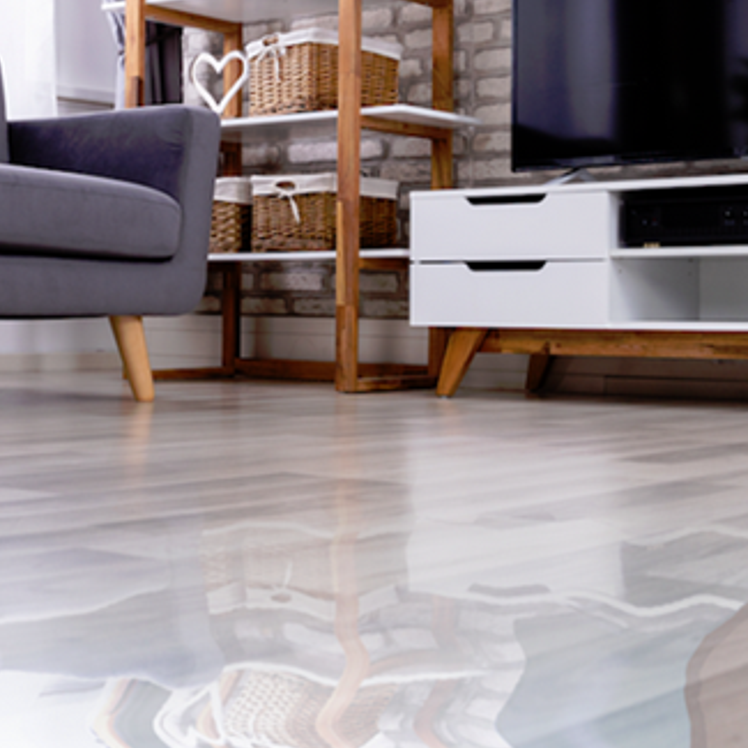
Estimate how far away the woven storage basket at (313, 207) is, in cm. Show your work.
Opposite edges: (251, 212), (396, 210)
Physical span: about 38.1 cm
Span in the image = sqrt((396 - 251)^2 + (212 - 210)^2) = 145 px
Focal length: about 1490 px
Distance = focal length * physical span / span in the image = 1490 * 38.1 / 145 = 391.5 cm
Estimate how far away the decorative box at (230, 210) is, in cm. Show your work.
Opposite edges: (232, 176), (229, 252)
Physical span: about 20.8 cm
Span in the image = sqrt((232 - 229)^2 + (252 - 176)^2) = 76 px
Distance = focal length * physical span / span in the image = 1490 * 20.8 / 76 = 407.8 cm
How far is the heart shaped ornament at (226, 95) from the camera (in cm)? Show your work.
Opposite edges: (223, 55), (222, 115)
Physical span: about 16.8 cm
Span in the image = sqrt((223 - 222)^2 + (115 - 55)^2) = 60 px
Distance = focal length * physical span / span in the image = 1490 * 16.8 / 60 = 417.2 cm
